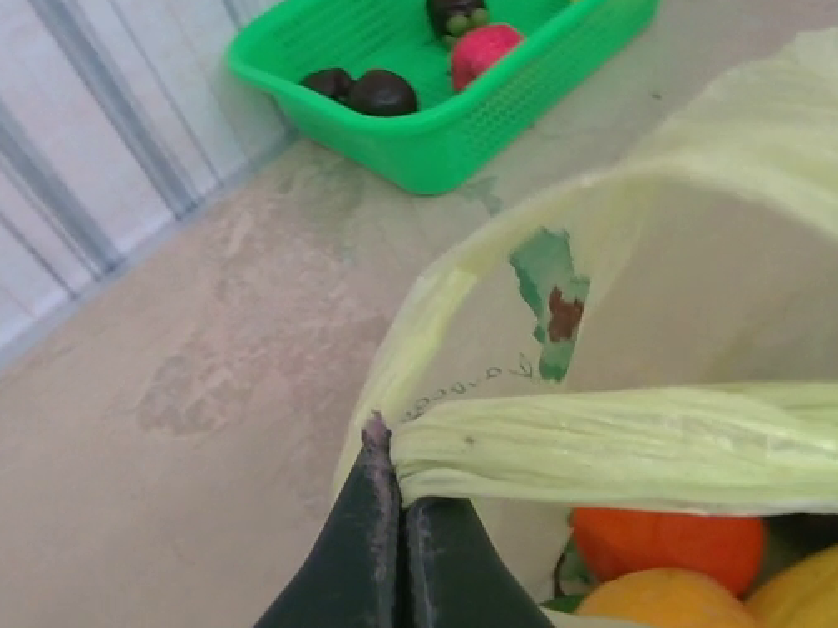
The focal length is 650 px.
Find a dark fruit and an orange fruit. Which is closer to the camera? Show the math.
Dark fruit: pixel (381, 92), depth ≈ 51.9 cm
Orange fruit: pixel (617, 540), depth ≈ 23.6 cm
Comparison: 23.6 < 51.9
Answer: orange fruit
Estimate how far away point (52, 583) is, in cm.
35.7
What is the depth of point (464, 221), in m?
0.470
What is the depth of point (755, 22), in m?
0.547
